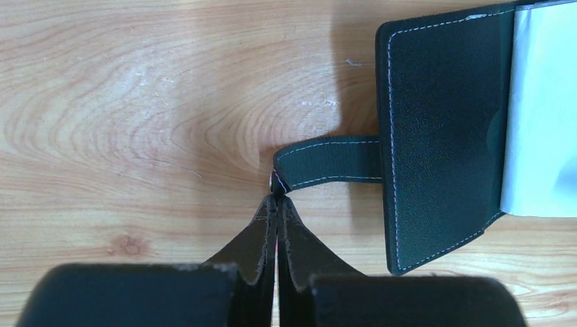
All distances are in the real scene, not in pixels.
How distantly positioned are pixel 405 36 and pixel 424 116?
0.105ft

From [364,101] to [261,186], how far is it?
59 millimetres

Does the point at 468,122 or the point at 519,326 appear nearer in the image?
the point at 519,326

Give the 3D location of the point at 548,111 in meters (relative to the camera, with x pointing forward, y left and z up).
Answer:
(0.147, -0.114, 0.023)

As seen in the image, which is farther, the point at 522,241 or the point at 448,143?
the point at 522,241

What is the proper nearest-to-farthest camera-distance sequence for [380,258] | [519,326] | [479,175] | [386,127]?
[519,326], [386,127], [479,175], [380,258]

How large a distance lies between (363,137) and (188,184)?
0.259 ft

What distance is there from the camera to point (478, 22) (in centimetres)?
13.4

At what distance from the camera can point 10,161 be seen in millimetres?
126

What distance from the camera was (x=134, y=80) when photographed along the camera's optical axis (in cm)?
12.5

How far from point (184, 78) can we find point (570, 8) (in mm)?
157

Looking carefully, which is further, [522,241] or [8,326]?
[522,241]

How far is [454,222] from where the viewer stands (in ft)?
0.50

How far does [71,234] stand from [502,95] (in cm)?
19.8

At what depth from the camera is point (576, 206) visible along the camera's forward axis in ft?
0.51

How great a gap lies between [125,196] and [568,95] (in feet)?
0.64

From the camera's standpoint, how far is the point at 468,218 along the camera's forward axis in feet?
0.52

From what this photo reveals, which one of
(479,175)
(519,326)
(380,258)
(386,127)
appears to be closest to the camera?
(519,326)

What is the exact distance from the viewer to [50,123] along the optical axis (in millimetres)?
124

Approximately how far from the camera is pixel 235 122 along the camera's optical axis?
5.43 inches

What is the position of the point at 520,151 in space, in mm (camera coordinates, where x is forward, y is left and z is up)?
(154, -106, 5)

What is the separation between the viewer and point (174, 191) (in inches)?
5.59

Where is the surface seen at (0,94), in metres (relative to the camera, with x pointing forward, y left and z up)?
(0.118, 0.106, 0.025)
